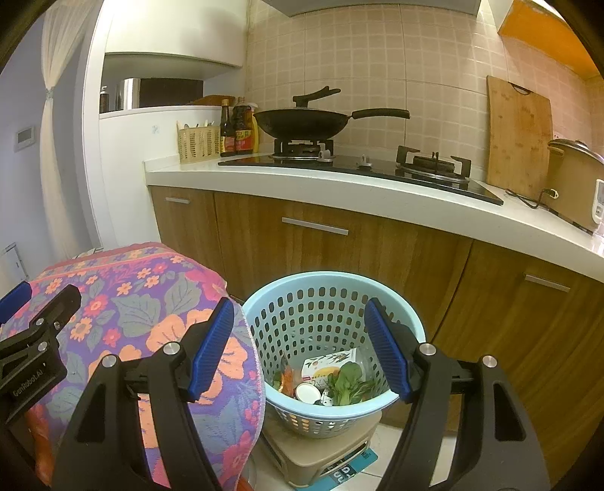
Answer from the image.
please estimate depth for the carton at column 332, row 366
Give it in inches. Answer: 15.0 inches.
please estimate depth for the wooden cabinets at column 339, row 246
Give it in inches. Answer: 17.6 inches.
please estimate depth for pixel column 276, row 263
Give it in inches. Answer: 21.7 inches.
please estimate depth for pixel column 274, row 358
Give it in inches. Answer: 16.0 inches.
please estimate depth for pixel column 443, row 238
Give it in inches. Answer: 13.3 inches.
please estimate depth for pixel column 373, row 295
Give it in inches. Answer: 15.2 inches.
